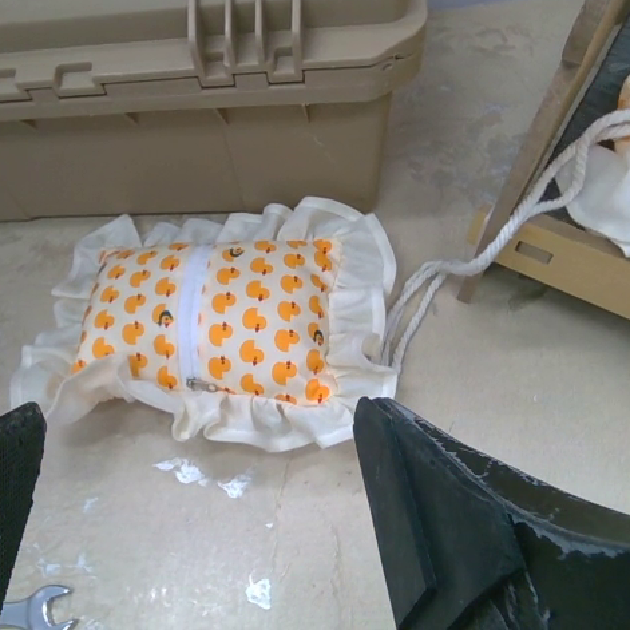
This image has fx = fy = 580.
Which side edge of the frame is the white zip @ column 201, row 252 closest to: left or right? Left
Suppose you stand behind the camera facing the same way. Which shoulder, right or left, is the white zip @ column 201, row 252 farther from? Right
